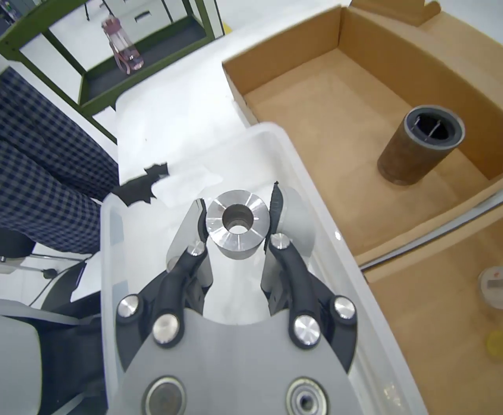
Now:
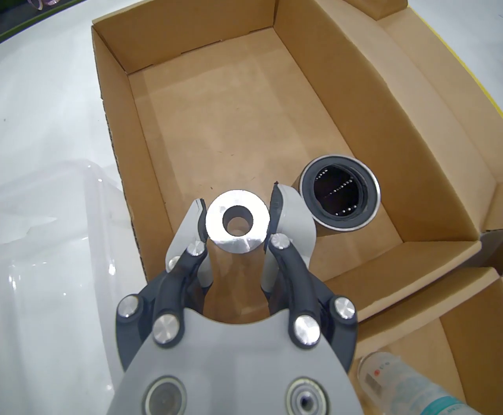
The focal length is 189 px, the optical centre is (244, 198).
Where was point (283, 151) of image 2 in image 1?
[369, 127]
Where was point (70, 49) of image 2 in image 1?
[187, 88]
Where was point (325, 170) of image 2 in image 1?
[418, 117]
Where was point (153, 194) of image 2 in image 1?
hidden
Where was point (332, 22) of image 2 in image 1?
[393, 32]
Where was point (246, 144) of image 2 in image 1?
[337, 127]
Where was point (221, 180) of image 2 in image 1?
[323, 154]
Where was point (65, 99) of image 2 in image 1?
[192, 120]
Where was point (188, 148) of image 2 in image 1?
[293, 136]
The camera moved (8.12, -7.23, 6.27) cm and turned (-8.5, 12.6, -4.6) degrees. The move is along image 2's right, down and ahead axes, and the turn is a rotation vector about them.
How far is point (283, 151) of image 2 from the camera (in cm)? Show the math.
Match in image 1: (369, 127)
Lens distortion: too large to triangulate
Estimated depth ~ 19.8 cm
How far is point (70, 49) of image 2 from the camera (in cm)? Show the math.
Match in image 1: (187, 88)
Lens distortion: too large to triangulate
Estimated depth ~ 25.3 cm
